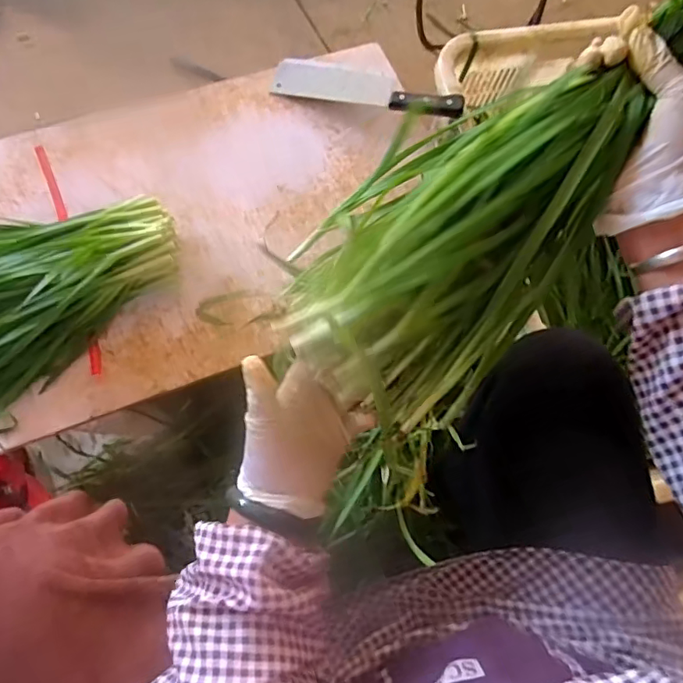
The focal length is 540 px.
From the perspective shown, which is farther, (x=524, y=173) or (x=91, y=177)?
(x=91, y=177)

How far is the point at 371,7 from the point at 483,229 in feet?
3.781

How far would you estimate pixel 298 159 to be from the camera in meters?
0.752

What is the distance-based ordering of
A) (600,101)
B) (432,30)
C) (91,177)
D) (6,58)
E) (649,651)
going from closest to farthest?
1. (600,101)
2. (649,651)
3. (91,177)
4. (6,58)
5. (432,30)

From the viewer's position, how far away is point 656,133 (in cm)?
37.3

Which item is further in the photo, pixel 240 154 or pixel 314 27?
pixel 314 27

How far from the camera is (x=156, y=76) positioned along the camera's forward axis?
110.9 centimetres

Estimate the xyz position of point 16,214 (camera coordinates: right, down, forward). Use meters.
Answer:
(-0.420, -0.163, 0.677)

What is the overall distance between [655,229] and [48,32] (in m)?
1.321

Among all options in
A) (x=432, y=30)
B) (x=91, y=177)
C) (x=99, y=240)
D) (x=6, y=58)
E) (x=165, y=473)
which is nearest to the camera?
(x=99, y=240)

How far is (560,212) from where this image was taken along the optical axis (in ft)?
1.293

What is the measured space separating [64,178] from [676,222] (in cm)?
68.4

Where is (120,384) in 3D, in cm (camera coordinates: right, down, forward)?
(-26.1, 5.1, 62.4)

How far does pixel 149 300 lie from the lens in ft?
2.166

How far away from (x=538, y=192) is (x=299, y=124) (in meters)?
0.480

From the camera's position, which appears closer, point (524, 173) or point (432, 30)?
point (524, 173)

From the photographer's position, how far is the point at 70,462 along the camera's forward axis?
0.800 metres

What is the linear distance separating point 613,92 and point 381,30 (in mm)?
1056

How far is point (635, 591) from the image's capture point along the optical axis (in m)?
0.460

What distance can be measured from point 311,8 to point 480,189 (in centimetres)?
114.6

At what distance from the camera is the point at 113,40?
1.164m

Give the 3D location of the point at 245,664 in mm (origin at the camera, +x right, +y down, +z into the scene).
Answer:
(-63, 209, 346)

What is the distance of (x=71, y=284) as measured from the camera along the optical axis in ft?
1.918
